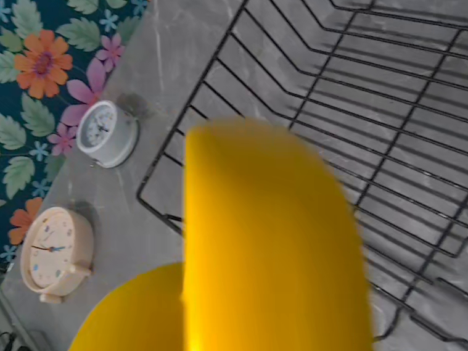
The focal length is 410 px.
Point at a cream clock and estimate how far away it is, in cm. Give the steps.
Pixel: (59, 240)
Edge pixels: (53, 302), (60, 207)
Span in pixels = √((60 - 53)² + (302 - 207)²) = 95 px
Real span ≈ 13.4 cm
Distance = focal length × real span / span in pixels = 410 × 13.4 / 95 = 57.8 cm
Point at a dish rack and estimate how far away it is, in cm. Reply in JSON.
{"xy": [462, 29], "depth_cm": 39.0}
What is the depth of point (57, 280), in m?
0.593
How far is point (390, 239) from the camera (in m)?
0.384
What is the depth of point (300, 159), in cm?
6.3
